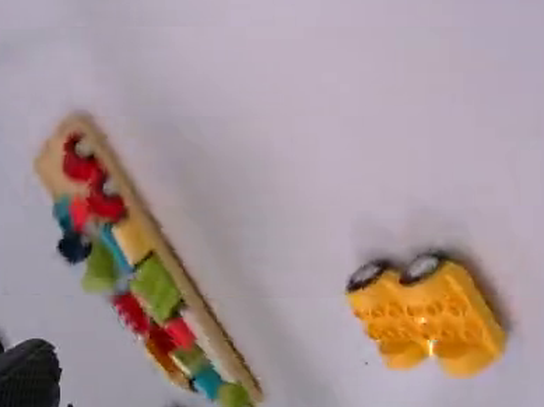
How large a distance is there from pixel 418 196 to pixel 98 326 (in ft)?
2.498

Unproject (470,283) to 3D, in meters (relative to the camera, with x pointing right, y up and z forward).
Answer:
(0.101, -0.041, 0.274)

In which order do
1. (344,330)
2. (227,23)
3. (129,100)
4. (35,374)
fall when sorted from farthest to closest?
(129,100), (344,330), (227,23), (35,374)

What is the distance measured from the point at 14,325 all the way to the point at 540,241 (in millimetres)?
815

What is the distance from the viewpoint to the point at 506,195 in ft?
0.811

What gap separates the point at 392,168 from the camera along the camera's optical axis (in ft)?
0.972

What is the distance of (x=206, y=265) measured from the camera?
556 mm

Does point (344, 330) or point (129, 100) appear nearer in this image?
point (344, 330)

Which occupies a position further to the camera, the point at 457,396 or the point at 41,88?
the point at 41,88

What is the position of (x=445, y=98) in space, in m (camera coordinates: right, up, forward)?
(0.081, 0.049, 0.247)

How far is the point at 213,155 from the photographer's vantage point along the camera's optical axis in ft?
1.448

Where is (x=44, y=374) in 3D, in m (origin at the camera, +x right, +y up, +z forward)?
(-0.038, -0.028, 0.097)

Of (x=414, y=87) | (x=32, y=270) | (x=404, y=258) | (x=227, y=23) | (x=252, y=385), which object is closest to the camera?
(x=414, y=87)

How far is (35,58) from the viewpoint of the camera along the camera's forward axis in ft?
2.151

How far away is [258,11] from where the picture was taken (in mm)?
319

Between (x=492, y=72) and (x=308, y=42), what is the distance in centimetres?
11.1

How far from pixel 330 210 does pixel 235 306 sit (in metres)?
0.228

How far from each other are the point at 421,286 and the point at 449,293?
1.4cm

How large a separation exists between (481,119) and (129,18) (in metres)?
0.311

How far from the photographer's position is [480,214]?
0.867 feet

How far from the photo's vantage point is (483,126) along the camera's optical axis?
0.239 m

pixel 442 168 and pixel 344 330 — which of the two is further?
pixel 344 330

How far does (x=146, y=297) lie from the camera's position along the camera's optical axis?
60.3cm
